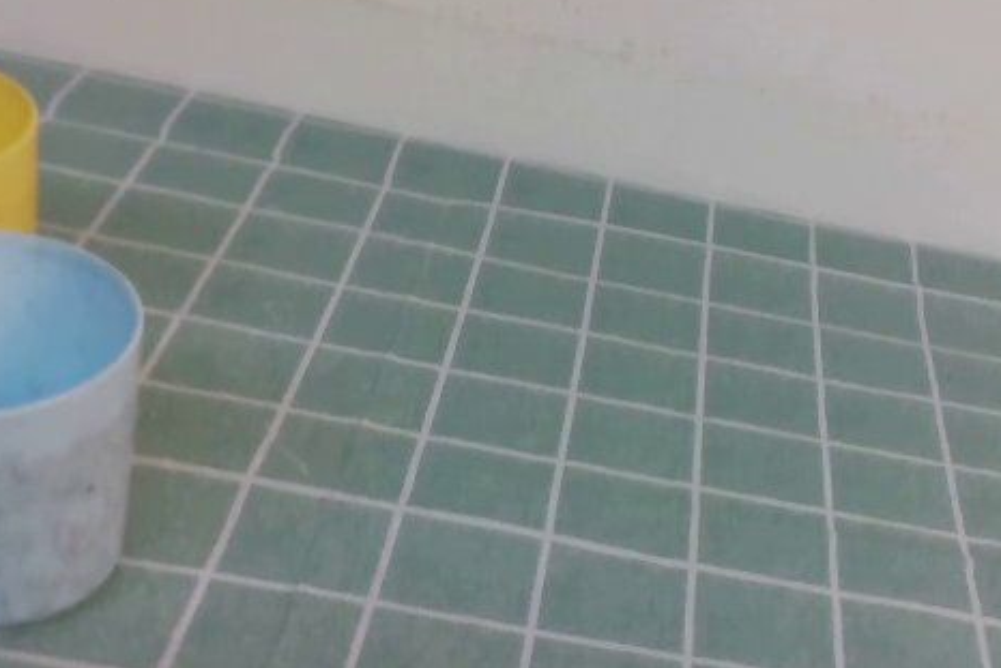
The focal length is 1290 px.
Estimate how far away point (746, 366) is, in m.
0.535
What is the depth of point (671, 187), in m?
0.631
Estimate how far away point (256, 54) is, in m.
0.600
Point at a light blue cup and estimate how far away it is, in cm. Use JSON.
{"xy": [28, 422], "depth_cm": 31.1}
